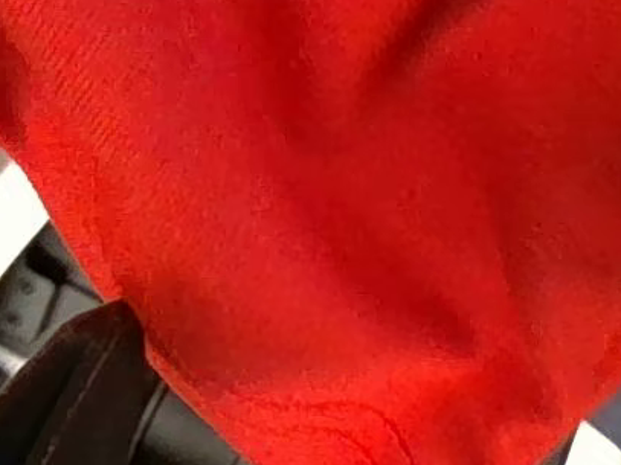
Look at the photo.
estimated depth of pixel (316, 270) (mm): 105
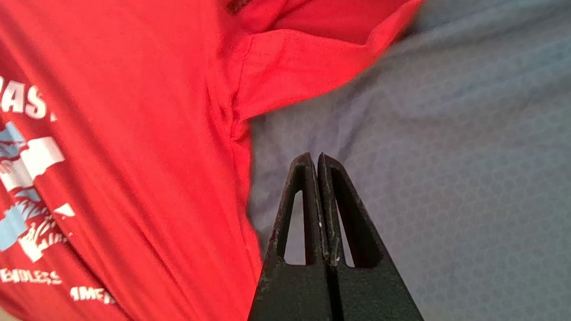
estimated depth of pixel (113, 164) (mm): 242
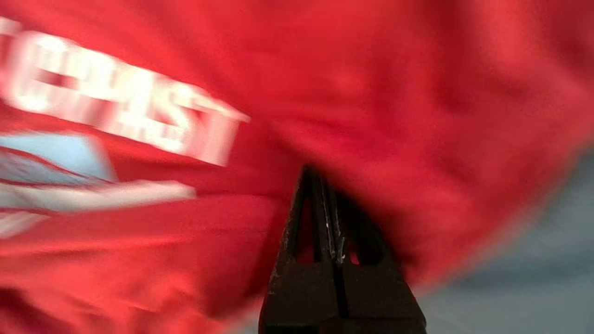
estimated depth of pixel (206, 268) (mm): 117
